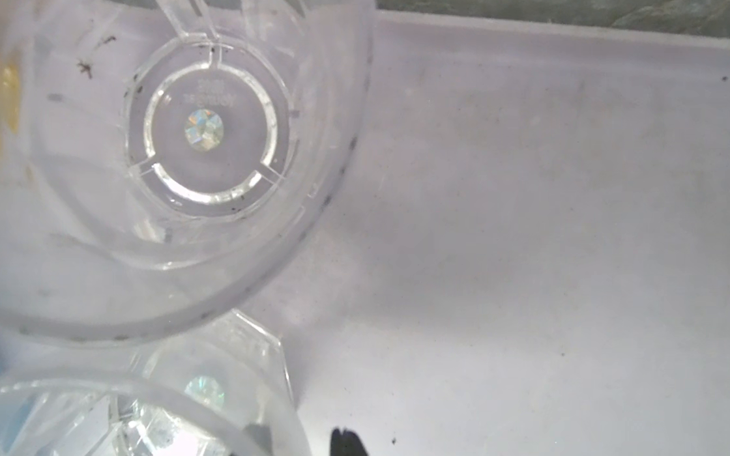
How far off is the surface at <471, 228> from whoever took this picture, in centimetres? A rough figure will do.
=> I'd estimate 16 centimetres.
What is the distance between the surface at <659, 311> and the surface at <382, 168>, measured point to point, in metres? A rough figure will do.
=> 0.11 metres
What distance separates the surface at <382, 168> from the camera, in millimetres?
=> It's 155 millimetres away.
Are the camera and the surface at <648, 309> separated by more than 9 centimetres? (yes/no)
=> Yes.
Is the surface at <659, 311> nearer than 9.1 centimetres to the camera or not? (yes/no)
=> No.
